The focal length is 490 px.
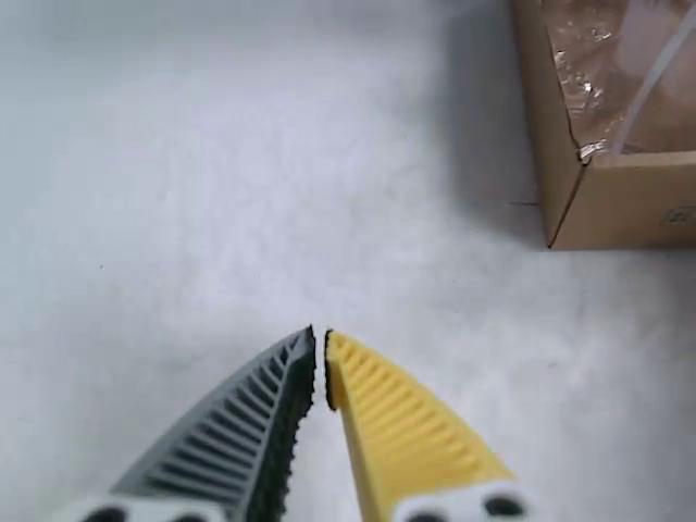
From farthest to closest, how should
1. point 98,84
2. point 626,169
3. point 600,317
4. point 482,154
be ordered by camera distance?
point 98,84 → point 482,154 → point 600,317 → point 626,169

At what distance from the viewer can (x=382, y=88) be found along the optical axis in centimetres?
23.0

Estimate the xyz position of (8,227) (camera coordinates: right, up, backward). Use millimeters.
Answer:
(-159, 16, -230)

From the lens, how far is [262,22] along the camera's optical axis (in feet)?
0.865

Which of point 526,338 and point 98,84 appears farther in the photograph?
point 98,84

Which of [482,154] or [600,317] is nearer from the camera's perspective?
[600,317]

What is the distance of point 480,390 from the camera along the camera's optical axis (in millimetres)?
164

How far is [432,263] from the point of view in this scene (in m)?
0.187

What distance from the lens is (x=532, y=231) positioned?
0.186 meters

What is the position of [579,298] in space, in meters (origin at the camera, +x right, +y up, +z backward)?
(0.080, -0.012, -0.172)

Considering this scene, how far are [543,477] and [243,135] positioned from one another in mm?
185

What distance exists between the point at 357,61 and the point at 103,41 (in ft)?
0.494

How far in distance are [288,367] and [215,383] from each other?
0.080 metres

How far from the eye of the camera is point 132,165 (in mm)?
234

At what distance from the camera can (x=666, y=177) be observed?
0.451 feet

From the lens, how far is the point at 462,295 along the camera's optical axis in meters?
0.179

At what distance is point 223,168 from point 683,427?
19.9cm

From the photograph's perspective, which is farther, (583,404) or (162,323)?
(162,323)

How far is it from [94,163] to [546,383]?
0.726 ft

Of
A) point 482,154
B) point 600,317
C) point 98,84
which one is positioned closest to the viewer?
point 600,317

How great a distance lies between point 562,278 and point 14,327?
218mm

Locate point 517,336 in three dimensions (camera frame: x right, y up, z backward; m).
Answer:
(0.058, -0.025, -0.170)

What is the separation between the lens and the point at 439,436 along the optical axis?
94 mm
